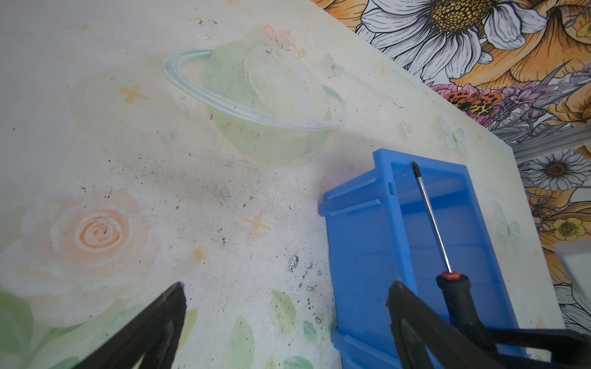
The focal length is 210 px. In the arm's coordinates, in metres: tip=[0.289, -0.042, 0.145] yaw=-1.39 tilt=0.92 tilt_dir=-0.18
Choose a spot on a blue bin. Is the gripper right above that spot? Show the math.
Blue bin: pixel (382, 245)
Spot straight below the gripper: (229, 280)
Gap right in the picture: about 0.116 m
Gap up in the picture: about 0.029 m
Picture right, in the arm's axes = (cos(yaw), sin(yaw)) = (cos(-1.39), sin(-1.39)) = (0.180, -0.984)
Picture up, in the arm's axes = (-sin(yaw), cos(yaw)) = (0.984, 0.180)
Move = gap right * picture right + gap up * picture up = 0.116 * (0.180, -0.984) + 0.029 * (0.984, 0.180) = (0.049, -0.109) m
New position = tip + move = (0.289, -0.042) + (0.049, -0.109) = (0.338, -0.151) m
Distance to move = sqrt(0.049^2 + (-0.109)^2) = 0.120 m
Lined up (within 0.02 m)? 0.120 >= 0.02, so no
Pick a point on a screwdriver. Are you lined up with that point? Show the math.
Screwdriver: pixel (454, 283)
Spot straight below the gripper: (229, 280)
Gap right in the picture: about 0.173 m
Gap up in the picture: about -0.002 m
Picture right, in the arm's axes = (cos(yaw), sin(yaw)) = (cos(-1.39), sin(-1.39)) = (0.180, -0.984)
Picture up, in the arm's axes = (-sin(yaw), cos(yaw)) = (0.984, 0.180)
Move = gap right * picture right + gap up * picture up = 0.173 * (0.180, -0.984) + (-0.002) * (0.984, 0.180) = (0.029, -0.171) m
New position = tip + move = (0.289, -0.042) + (0.029, -0.171) = (0.318, -0.213) m
Distance to move = sqrt(0.029^2 + (-0.171)^2) = 0.173 m
Lined up (within 0.02 m)? 0.173 >= 0.02, so no
